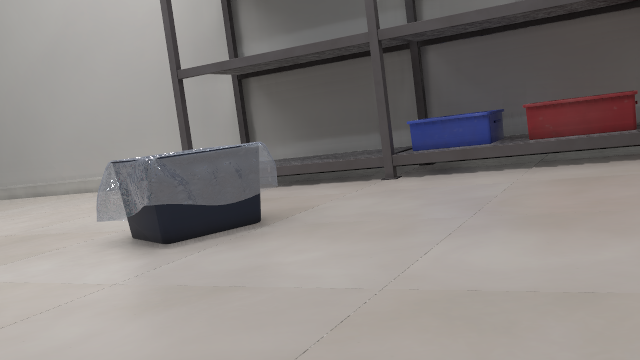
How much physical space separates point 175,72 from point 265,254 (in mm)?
1890

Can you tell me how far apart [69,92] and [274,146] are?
167.1 centimetres

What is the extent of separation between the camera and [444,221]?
1438mm

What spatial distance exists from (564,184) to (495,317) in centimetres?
114.5

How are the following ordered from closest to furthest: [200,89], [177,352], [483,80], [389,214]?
[177,352], [389,214], [483,80], [200,89]

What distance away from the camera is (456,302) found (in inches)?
32.78

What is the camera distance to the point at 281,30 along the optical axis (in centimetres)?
331.7

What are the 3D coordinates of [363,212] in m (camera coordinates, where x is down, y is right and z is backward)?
(0.093, 0.125, -1.734)

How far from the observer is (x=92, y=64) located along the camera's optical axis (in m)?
4.01

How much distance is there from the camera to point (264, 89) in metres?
3.42

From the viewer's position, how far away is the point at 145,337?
0.85 m

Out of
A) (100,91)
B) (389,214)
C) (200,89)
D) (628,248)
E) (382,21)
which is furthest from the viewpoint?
(100,91)

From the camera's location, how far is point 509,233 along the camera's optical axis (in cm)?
121.9

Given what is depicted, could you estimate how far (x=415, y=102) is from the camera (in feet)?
9.92

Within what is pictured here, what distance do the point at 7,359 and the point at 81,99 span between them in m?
3.56

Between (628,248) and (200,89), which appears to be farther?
(200,89)

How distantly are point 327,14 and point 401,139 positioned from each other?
30.30 inches

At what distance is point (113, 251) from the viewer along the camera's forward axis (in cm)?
161.8

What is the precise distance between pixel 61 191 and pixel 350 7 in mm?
2523

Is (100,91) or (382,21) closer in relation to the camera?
(382,21)

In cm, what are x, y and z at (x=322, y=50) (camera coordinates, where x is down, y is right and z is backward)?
(-55.8, 1.1, -259.8)

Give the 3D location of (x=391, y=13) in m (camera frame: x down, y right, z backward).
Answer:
(-0.833, 0.358, -3.017)

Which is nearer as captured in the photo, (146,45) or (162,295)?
(162,295)
